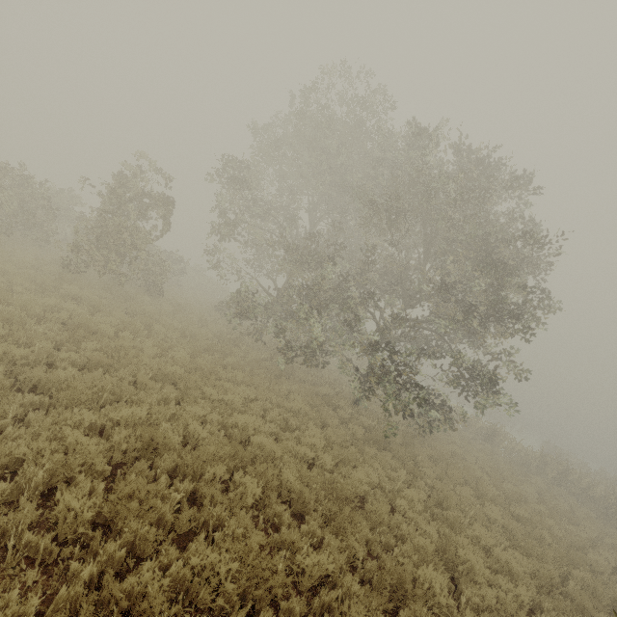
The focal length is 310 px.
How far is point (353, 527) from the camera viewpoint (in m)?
6.06

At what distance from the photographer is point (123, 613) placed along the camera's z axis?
3.39 metres

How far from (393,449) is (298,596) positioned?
830cm

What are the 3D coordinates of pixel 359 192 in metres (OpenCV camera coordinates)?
(2.16, -4.95, 13.15)

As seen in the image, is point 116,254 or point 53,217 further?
point 53,217

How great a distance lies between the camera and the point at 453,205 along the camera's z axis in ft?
35.1

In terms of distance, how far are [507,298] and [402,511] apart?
7.11 metres

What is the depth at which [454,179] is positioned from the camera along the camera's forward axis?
9.85 metres

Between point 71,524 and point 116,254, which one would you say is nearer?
point 71,524

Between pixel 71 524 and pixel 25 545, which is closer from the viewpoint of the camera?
pixel 25 545

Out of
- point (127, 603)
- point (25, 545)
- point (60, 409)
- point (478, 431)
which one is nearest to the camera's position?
point (127, 603)

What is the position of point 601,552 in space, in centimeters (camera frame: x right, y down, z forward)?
(1026, 857, 1082)

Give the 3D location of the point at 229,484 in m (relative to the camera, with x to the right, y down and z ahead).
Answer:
(-1.44, 3.22, 5.65)

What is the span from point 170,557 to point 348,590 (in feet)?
9.03

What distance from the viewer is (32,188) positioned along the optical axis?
14938 millimetres

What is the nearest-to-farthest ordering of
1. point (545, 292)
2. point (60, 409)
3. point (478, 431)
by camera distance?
point (60, 409), point (545, 292), point (478, 431)

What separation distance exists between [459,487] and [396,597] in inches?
267

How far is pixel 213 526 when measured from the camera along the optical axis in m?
4.90

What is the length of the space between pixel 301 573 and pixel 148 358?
7.10 meters

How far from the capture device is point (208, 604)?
374 cm

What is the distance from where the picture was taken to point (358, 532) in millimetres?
6082

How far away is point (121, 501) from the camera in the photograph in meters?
4.27
